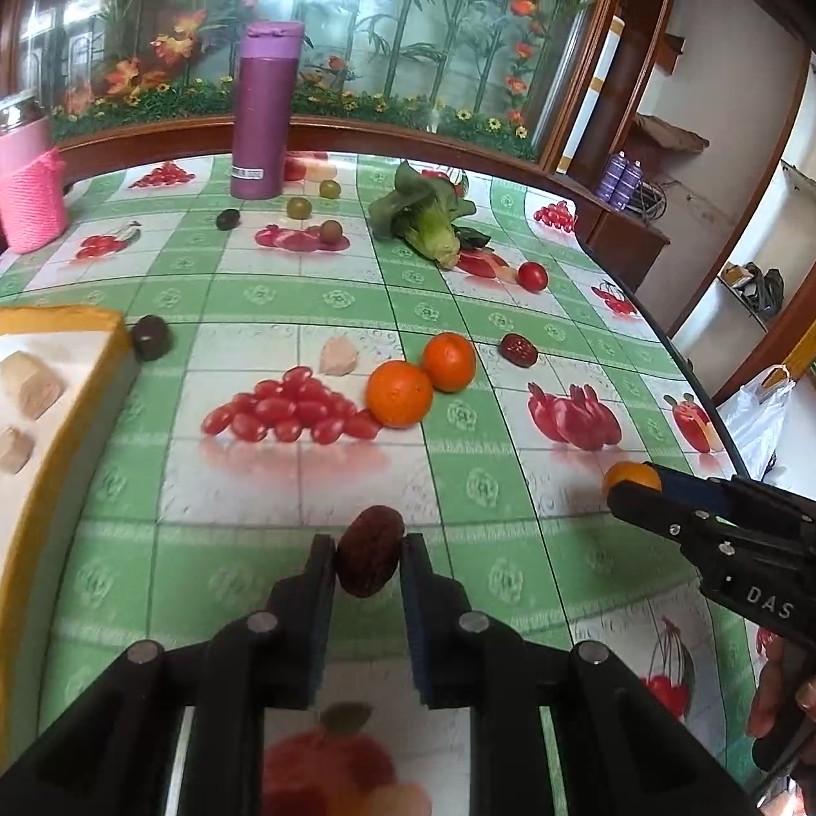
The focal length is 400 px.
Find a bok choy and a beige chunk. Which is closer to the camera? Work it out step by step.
Bok choy: at (429, 219), depth: about 32.0 cm
Beige chunk: at (340, 356), depth: about 22.1 cm
Comparison: 22.1 < 32.0
Closer to the camera: beige chunk
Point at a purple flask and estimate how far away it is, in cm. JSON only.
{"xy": [266, 110], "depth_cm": 28.8}
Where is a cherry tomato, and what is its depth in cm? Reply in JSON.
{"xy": [532, 275], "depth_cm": 34.0}
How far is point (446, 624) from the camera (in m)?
0.077
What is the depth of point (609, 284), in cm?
42.8
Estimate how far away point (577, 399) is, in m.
0.267
